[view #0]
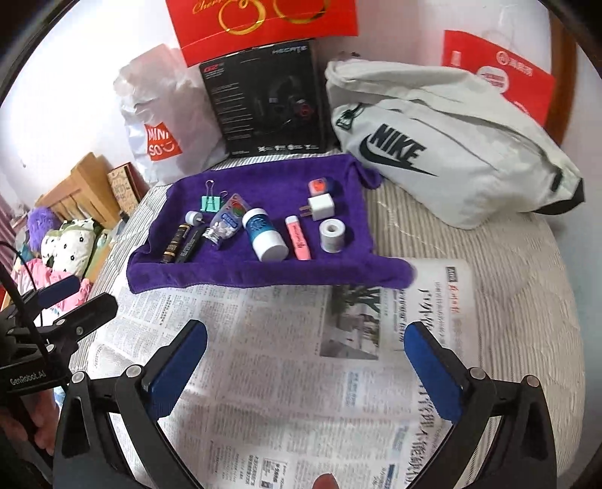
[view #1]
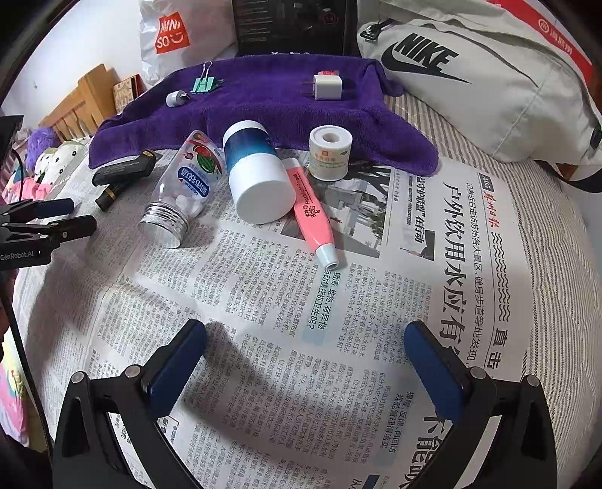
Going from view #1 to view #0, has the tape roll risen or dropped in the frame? dropped
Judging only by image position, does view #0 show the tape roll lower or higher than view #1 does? lower
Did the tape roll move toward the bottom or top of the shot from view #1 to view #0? bottom
